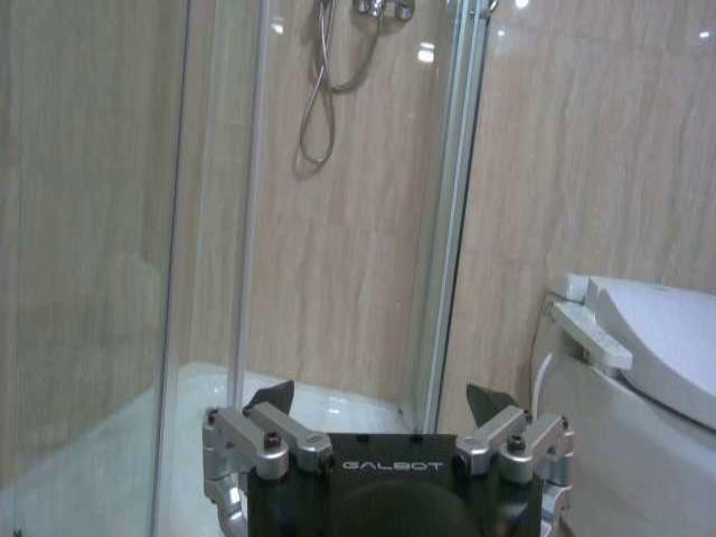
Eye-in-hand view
How far does the spot at pixel 589,27 lie from the point of view of this shot?
[1] 0.7 metres
[2] 1.2 metres
Answer: [2] 1.2 metres
Estimate the camera's range to the spot at pixel 256,374.
[1] 1.2 metres
[2] 2.7 metres
[3] 13.0 metres
[4] 5.9 metres
Answer: [1] 1.2 metres
Which is farther away in this picture, the spot at pixel 434,401 or the spot at pixel 309,357?
[1] the spot at pixel 309,357
[2] the spot at pixel 434,401
Answer: [1] the spot at pixel 309,357
Where along the depth axis is the spot at pixel 373,241, counting from the camera?
[1] 0.8 metres
[2] 1.2 metres
Answer: [2] 1.2 metres
